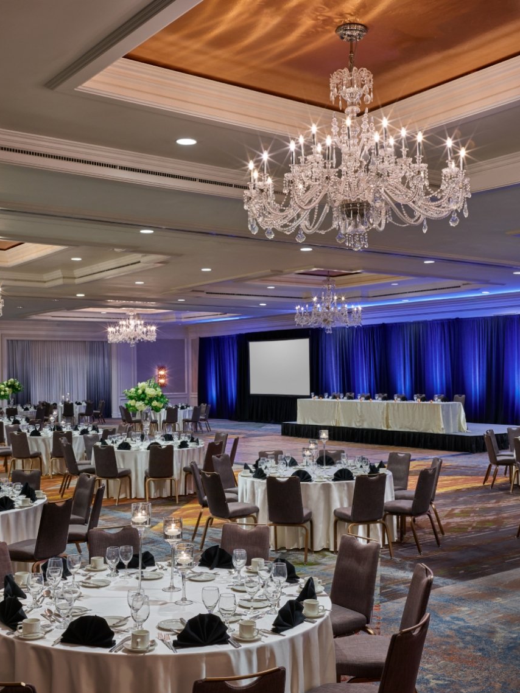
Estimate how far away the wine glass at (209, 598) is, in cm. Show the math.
Edge pixels: (210, 586), (210, 613)
True size ~ 11.0 cm
Size in pixels = 613 - 586 = 27 px
Focal length ~ 770 px
Distance = focal length * true size / size in pixels = 770 * 11.0 / 27 = 313.7 cm
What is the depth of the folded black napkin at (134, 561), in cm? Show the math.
Edge pixels: (116, 565), (154, 558)
True size ~ 20.8 cm
Size in pixels = sqrt((154 - 116)**2 + (565 - 558)**2) = 39 px
Distance = focal length * true size / size in pixels = 770 * 20.8 / 39 = 410.7 cm
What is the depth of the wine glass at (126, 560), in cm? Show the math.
Edge pixels: (125, 545), (127, 575)
True size ~ 14.4 cm
Size in pixels = sqrt((127 - 125)**2 + (575 - 545)**2) = 30 px
Distance = focal length * true size / size in pixels = 770 * 14.4 / 30 = 369.6 cm
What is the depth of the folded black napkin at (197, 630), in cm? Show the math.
Edge pixels: (172, 642), (229, 637)
True size ~ 22.1 cm
Size in pixels = sqrt((229 - 172)**2 + (642 - 637)**2) = 57 px
Distance = focal length * true size / size in pixels = 770 * 22.1 / 57 = 298.5 cm
